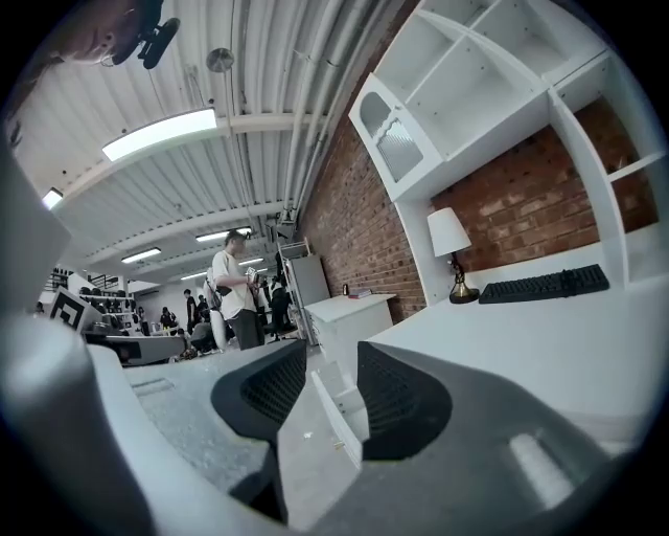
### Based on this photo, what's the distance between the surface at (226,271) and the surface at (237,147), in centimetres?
Roughly 156.5 centimetres.

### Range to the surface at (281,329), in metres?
The surface at (281,329) sits about 2.454 metres away.

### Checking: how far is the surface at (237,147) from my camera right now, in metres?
Roughly 1.540 metres.

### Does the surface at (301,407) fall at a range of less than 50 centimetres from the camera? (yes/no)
No.

